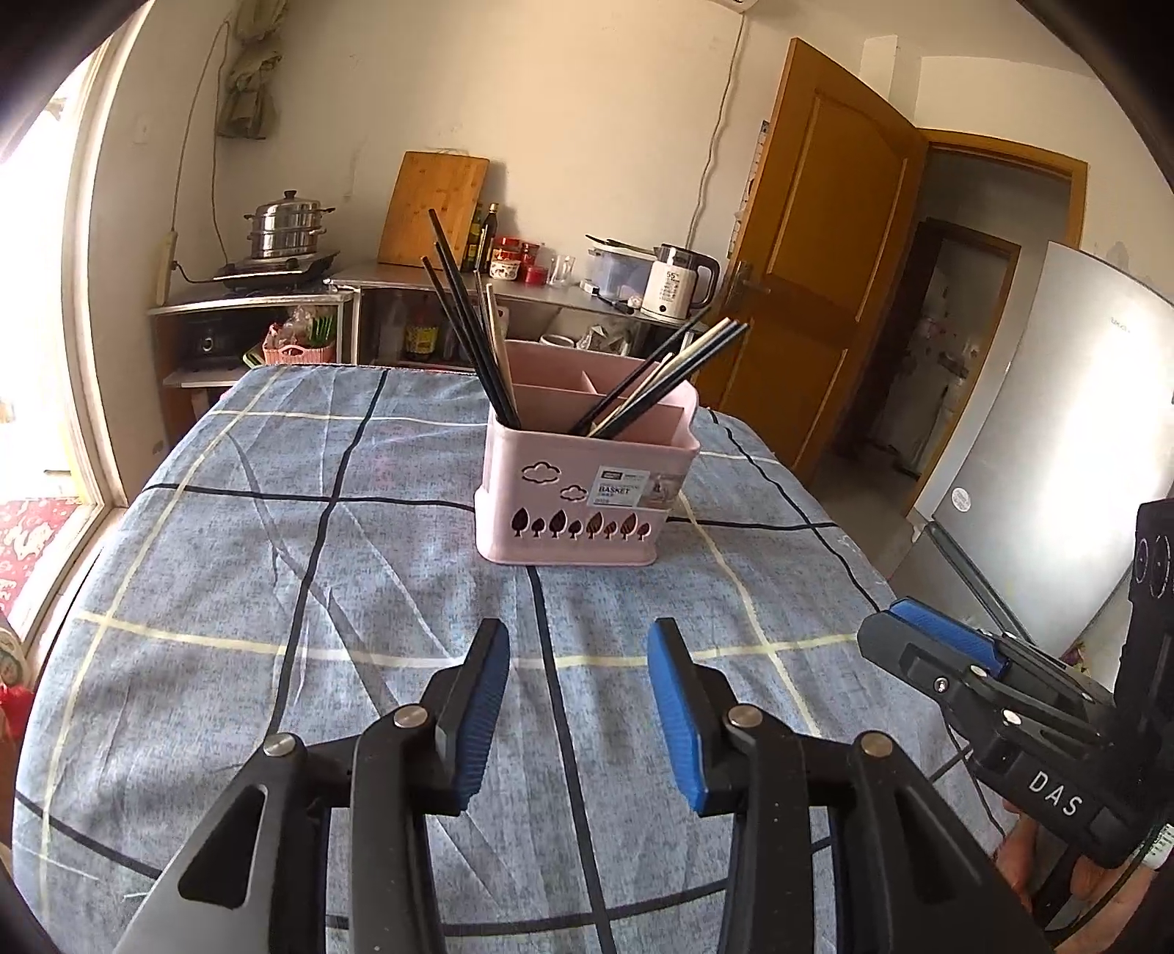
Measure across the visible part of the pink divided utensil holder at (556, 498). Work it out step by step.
Real size ≈ 14.4 cm
Opposite edges: (486, 447), (683, 481)
Apparent size = √((683 - 486)² + (481 - 447)²) = 200 px
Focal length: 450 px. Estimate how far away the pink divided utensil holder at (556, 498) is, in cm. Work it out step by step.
Depth = focal length × real size / apparent size = 450 × 14.4 / 200 = 32.4 cm
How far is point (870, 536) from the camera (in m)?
2.093
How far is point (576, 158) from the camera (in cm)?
125.6
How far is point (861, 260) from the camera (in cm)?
129.7
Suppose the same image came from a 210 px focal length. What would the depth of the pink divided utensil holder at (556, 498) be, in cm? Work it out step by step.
Depth = focal length × real size / apparent size = 210 × 14.4 / 200 = 15.1 cm
